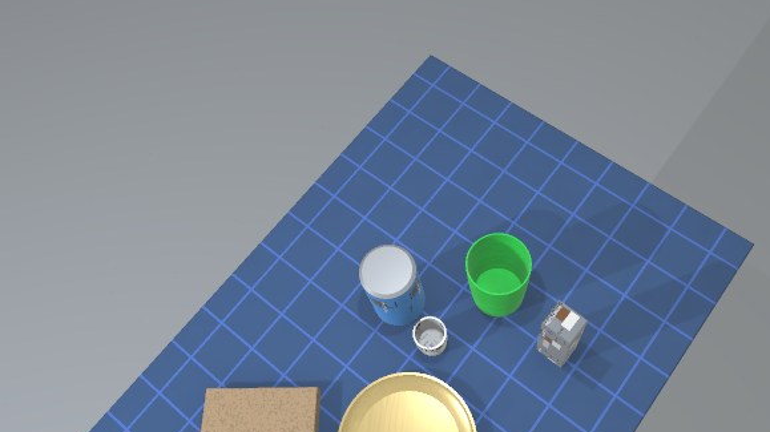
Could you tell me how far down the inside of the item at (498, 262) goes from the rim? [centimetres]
10

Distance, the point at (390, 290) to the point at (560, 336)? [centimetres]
19

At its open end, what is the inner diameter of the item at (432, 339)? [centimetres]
4

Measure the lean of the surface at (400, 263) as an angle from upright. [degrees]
90

